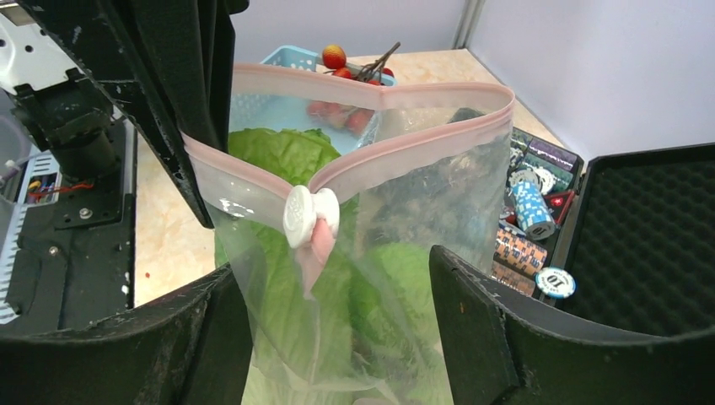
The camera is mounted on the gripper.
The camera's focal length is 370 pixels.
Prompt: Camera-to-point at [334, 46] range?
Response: about 0.573 m

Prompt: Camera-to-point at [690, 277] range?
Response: about 0.362 m

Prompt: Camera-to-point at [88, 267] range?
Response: about 0.411 m

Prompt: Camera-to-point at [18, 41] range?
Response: about 0.344 m

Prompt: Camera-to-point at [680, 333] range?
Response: about 0.326 m

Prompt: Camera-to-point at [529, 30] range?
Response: about 0.731 m

